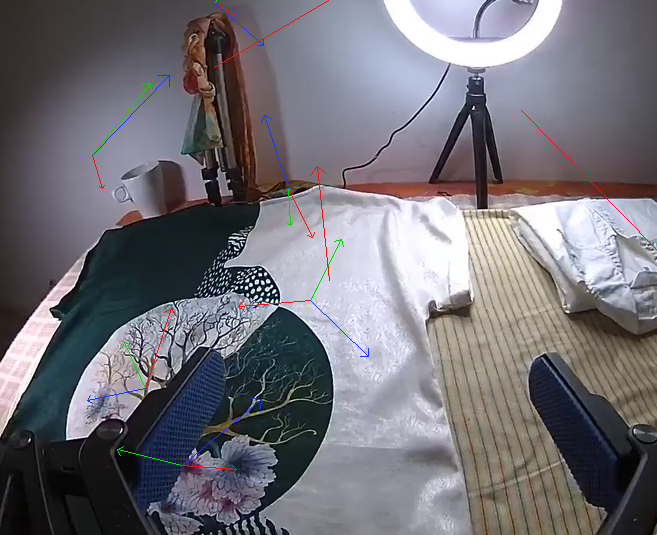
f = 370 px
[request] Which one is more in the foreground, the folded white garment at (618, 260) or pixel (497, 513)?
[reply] pixel (497, 513)
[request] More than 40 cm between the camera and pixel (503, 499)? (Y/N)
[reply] N
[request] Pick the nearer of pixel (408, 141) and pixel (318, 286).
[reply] pixel (318, 286)
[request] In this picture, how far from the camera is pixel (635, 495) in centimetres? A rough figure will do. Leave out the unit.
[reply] 4
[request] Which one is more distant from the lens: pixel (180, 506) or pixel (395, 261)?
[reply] pixel (395, 261)
